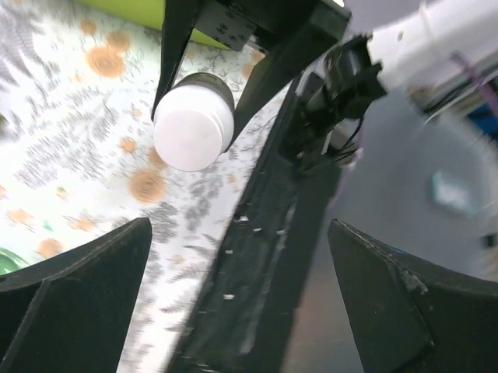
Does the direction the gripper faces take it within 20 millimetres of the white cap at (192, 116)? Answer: no
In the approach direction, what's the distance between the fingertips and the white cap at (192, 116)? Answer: approx. 53 millimetres
